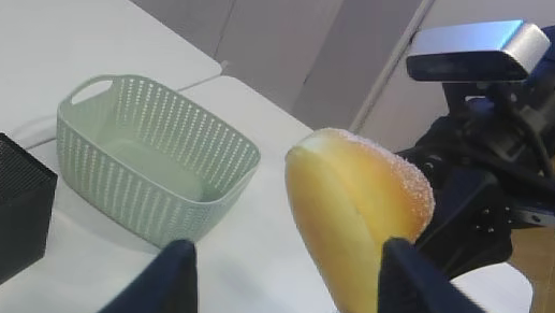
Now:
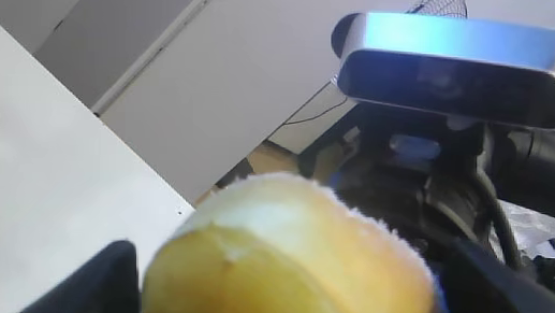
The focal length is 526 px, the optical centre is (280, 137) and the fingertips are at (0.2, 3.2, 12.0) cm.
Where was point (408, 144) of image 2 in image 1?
[476, 101]
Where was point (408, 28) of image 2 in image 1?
[438, 39]
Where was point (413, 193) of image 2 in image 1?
[455, 130]
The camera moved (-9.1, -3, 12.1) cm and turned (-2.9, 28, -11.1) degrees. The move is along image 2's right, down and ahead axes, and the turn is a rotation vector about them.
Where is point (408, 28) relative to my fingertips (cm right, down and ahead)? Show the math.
Match in image 1: (438, 39)
Lens distortion: small
With the camera's turn undone = (438, 39) rotated by (2.9, -28, 11.1) degrees = (195, 21)
Shift in x = 195 - 408 = -213 px
Pixels from centre = 195 - 280 = -85 px
Depth = (focal length * move right - pixels from centre * move ahead) / shift = (526 * (-9.1) - (-85) * 12.1) / (-213) = (-4786.6 - (-1028.5)) / (-213) = -3758.1 / (-213) = 17.6 cm
Right of the camera = (x - centre x) * depth / focal length = (408 - 280) * 17.6 / 526 = 4.3 cm
Down from the camera = (y - centre y) * depth / focal length = (28 - 137) * 17.6 / 526 = -3.6 cm
From the fingertips = (right, down, depth) - fingertips = (4.3, -3.6, 17.6) - (0.2, 3.2, 12.0) = (4.1, -6.8, 5.6) cm
Between the fingers? no
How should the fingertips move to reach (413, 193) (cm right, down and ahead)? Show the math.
Match in image 1: (455, 130)
Lens distortion: small
With the camera's turn undone = (455, 130) rotated by (2.9, -28, 11.1) degrees = (193, 112)
Shift in x = 193 - 413 = -220 px
Pixels from centre = 193 - 280 = -87 px
Depth = (focal length * move right - pixels from centre * move ahead) / shift = (526 * (-9.1) - (-87) * 12.1) / (-220) = (-4786.6 - (-1052.7)) / (-220) = -3733.9 / (-220) = 17.0 cm
Right of the camera = (x - centre x) * depth / focal length = (413 - 280) * 17.0 / 526 = 4.3 cm
Down from the camera = (y - centre y) * depth / focal length = (193 - 137) * 17.0 / 526 = 1.8 cm
From the fingertips = (right, down, depth) - fingertips = (4.3, 1.8, 17.0) - (0.2, 3.2, 12.0) = (4.1, -1.4, 5.0) cm
Between the fingers? no
